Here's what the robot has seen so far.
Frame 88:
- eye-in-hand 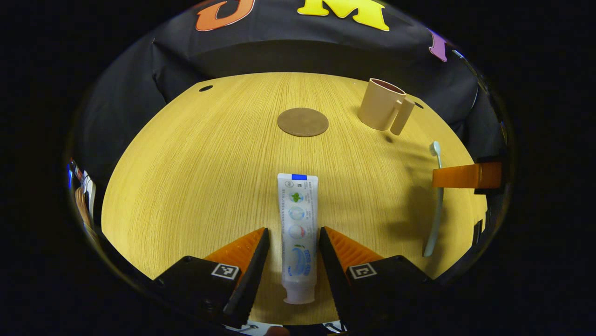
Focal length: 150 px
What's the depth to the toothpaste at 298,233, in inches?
5.0 in
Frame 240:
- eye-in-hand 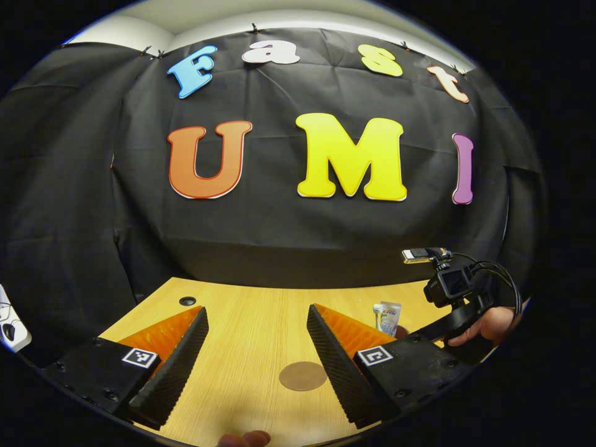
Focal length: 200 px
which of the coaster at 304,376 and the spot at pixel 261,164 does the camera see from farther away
The spot at pixel 261,164
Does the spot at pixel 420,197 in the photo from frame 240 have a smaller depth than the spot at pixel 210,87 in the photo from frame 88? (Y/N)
N
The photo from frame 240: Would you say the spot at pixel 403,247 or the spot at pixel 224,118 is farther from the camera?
The spot at pixel 403,247
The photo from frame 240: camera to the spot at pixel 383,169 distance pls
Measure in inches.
21.7 in
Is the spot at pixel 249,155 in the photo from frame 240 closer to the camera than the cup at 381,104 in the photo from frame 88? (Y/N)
N
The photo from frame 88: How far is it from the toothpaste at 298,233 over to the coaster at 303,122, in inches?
7.8 in
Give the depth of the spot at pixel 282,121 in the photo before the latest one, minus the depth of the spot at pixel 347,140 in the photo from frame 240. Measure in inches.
-11.4 in
